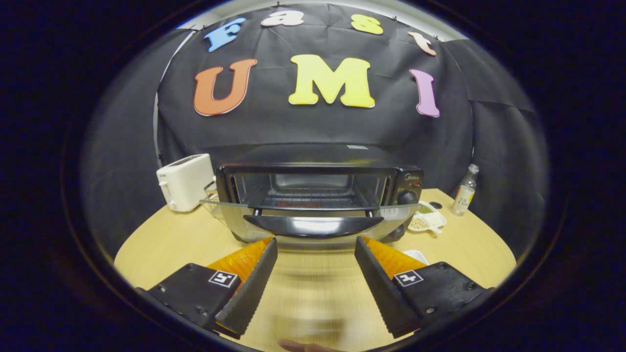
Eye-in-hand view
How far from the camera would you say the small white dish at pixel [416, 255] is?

20.1 cm from the camera.

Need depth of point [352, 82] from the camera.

Maybe 51.1 cm.

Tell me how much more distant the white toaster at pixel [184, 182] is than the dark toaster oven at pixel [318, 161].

Depth difference is 10.7 cm.

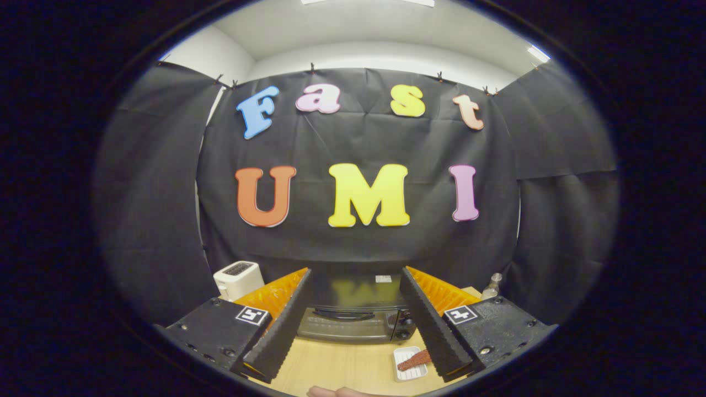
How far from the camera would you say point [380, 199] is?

73.6 cm from the camera.

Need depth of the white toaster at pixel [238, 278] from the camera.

Maybe 45.4 cm.

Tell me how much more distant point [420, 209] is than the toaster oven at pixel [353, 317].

Depth difference is 42.4 cm.

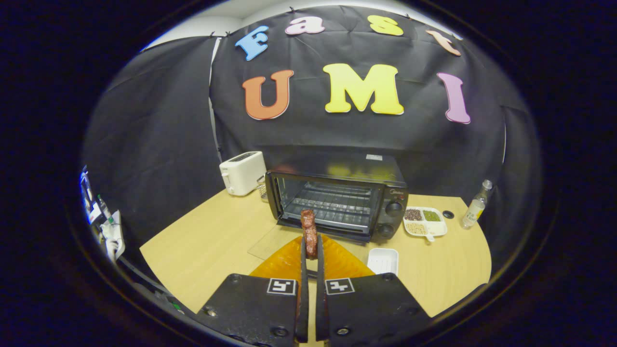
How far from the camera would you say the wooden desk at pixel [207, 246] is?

33.4 cm from the camera.

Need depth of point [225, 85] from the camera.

Maybe 66.4 cm.

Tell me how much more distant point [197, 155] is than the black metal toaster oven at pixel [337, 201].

Depth difference is 26.3 cm.

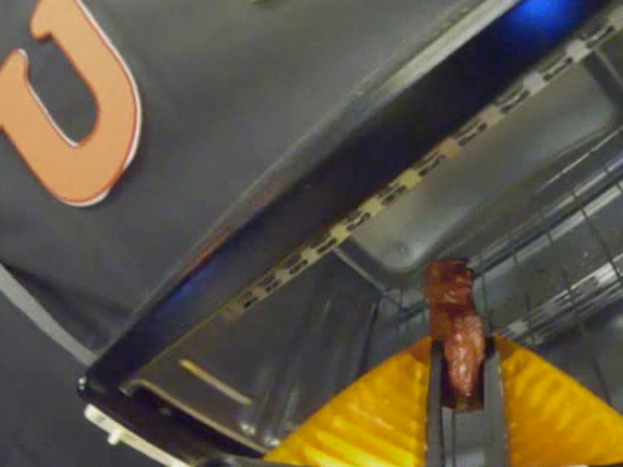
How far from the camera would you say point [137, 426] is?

16.2 cm from the camera.

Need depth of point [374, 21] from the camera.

Maybe 41.6 cm.

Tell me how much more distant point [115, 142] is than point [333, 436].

Depth difference is 46.2 cm.

